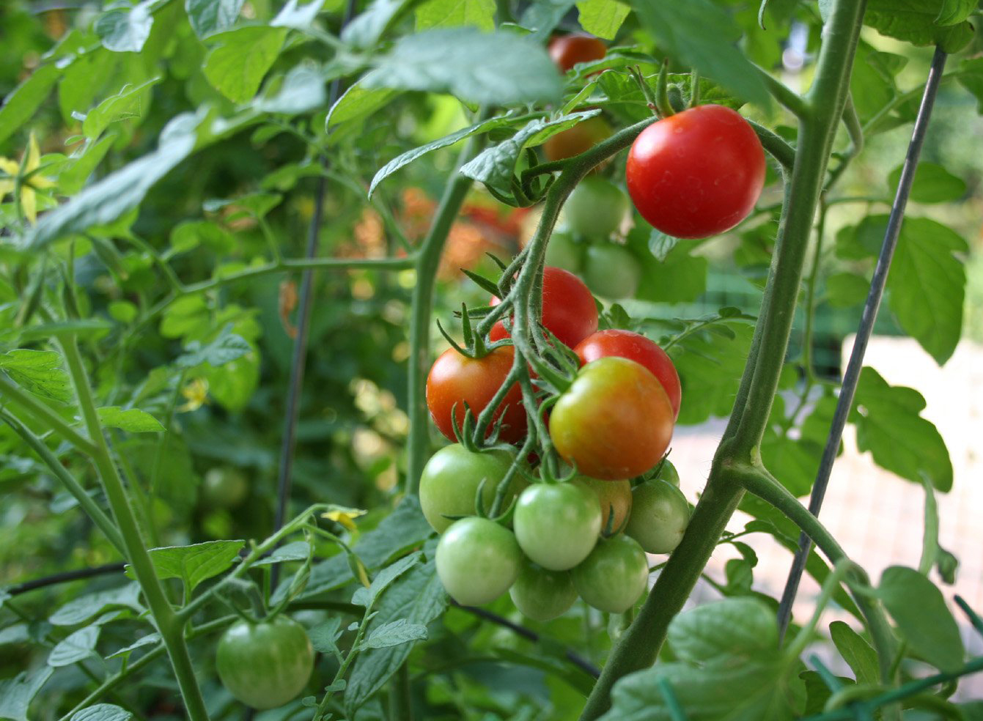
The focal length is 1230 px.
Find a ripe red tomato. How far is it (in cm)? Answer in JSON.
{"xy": [696, 172], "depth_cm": 28.3}
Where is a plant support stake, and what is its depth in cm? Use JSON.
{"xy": [862, 332], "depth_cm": 33.9}
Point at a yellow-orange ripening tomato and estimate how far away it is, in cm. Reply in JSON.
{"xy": [613, 420], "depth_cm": 25.8}
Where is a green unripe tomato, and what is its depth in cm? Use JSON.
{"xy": [462, 482], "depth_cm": 27.8}
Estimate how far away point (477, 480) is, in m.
0.277
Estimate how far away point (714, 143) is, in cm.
28.2
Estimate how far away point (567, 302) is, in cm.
31.5
